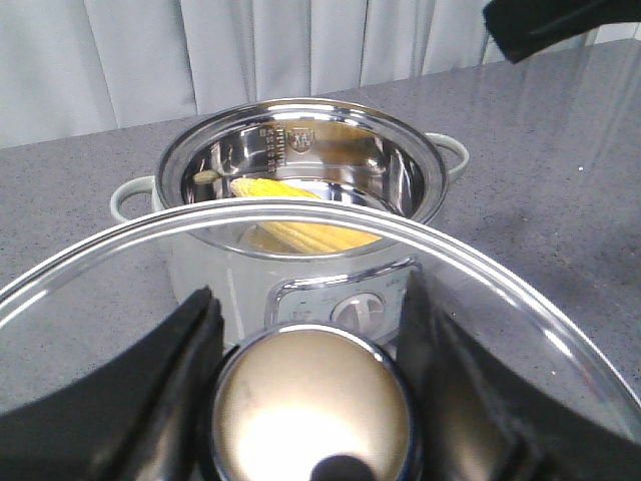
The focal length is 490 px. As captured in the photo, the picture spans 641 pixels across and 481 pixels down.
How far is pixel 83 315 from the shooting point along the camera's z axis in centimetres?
45.2

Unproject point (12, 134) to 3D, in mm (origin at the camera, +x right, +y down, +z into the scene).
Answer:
(-415, -112, 665)

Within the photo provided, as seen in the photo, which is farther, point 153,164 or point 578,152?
point 578,152

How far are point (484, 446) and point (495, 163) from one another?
0.629m

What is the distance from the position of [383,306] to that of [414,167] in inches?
5.20

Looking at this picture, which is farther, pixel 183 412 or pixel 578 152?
pixel 578 152

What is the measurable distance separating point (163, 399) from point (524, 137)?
72.7 centimetres

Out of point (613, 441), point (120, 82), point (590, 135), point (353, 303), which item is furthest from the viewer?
point (590, 135)

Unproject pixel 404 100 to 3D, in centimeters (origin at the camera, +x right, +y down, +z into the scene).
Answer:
(13.7, -19.5, 81.4)

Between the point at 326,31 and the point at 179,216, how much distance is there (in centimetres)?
65.7

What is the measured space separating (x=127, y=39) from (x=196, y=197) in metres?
0.346

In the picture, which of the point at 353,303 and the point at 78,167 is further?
the point at 78,167

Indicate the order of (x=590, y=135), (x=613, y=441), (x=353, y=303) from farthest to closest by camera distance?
(x=590, y=135)
(x=353, y=303)
(x=613, y=441)

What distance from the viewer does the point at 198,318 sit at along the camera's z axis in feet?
0.342

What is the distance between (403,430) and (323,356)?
2.1cm

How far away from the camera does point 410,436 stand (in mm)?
94

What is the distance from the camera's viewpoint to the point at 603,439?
0.071m

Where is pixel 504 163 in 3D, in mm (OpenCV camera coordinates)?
(245, -73, 660)

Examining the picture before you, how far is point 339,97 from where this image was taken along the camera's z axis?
32.32 inches

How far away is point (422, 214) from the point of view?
34.5 cm

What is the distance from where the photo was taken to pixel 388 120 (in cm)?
46.5

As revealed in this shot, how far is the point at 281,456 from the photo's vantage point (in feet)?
0.291

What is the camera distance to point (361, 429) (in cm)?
9.3
